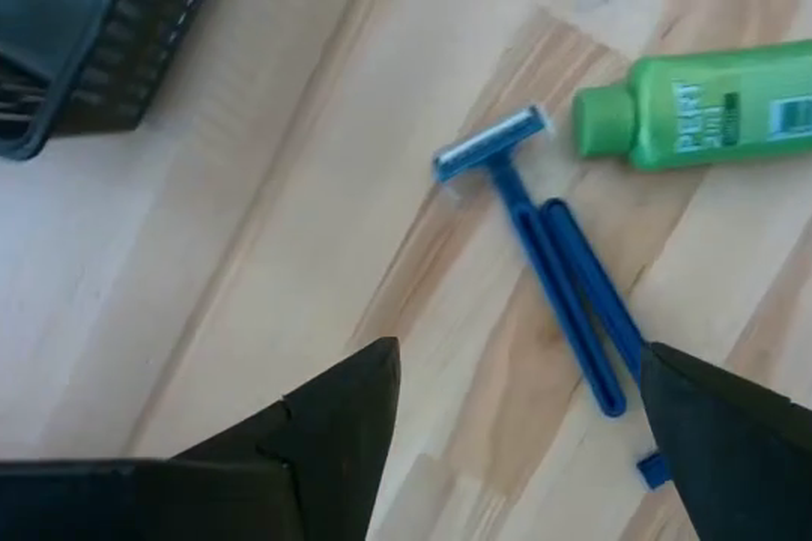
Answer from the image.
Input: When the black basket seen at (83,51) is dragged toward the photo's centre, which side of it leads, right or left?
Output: Right
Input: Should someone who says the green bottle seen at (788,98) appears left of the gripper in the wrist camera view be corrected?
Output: Yes
